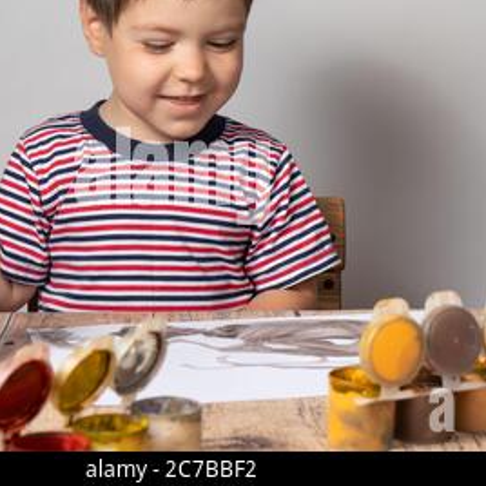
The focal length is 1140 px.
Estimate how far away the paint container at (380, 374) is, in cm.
65.4
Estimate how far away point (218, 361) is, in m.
0.89
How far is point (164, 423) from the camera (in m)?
0.61
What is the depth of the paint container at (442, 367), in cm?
67.2
